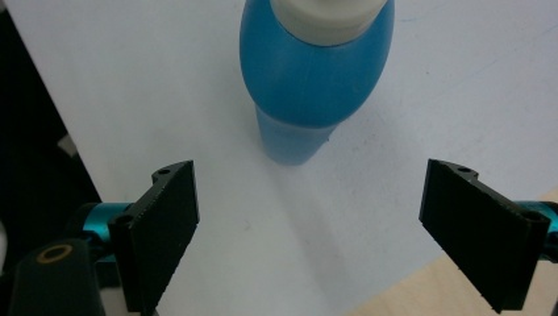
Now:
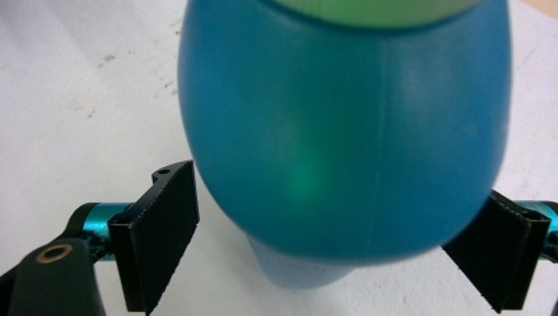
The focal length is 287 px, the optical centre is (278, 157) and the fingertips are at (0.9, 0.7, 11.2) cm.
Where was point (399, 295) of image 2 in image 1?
[351, 188]
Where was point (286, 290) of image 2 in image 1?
[282, 166]
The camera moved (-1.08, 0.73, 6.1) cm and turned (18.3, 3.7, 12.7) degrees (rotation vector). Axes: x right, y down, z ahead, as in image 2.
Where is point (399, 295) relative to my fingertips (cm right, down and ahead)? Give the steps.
Same point in image 1: (351, 188)
Lens distortion: small
With the camera's turn undone = (351, 188) rotated by (-18.3, -3.7, -12.7) degrees = (353, 269)
Disparity in x = 353 - 399 = -46 px
Pixels from centre = 353 - 278 = 75 px
Depth = (focal length * move right - pixels from centre * move ahead) / disparity = (287 * (-1.08) - 75 * 6.1) / (-46) = (-309.96 - 457.5) / (-46) = -767.46 / (-46) = 16.7 cm
Right of the camera = (x - centre x) * depth / focal length = (399 - 278) * 16.7 / 287 = 7.0 cm
Down from the camera = (y - centre y) * depth / focal length = (295 - 157) * 16.7 / 287 = 8.0 cm
Offset = (right, down, depth) - fingertips = (7.0, 8.0, 16.7) - (0.9, 0.7, 11.2) = (6.1, 7.3, 5.5) cm
Between the fingers? no
